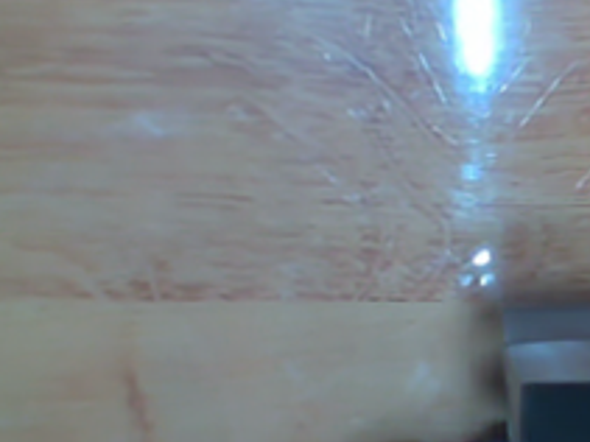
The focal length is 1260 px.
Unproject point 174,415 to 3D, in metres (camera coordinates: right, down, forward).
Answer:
(-0.029, 0.048, 0.321)

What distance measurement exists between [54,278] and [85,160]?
1.17 inches

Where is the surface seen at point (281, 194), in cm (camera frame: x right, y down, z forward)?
(-0.3, -0.7, 31.4)

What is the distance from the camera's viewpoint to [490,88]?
1.001ft

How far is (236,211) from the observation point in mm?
316

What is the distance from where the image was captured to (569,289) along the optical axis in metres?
0.306

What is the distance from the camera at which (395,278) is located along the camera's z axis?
1.021ft

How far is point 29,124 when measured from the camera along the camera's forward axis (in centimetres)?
32.1

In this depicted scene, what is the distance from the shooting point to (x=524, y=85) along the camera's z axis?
0.304 metres

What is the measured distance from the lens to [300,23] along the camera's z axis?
31.1 cm

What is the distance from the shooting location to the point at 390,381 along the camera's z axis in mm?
313

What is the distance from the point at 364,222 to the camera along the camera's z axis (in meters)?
0.312

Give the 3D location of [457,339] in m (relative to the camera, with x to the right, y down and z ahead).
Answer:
(0.040, 0.029, 0.310)
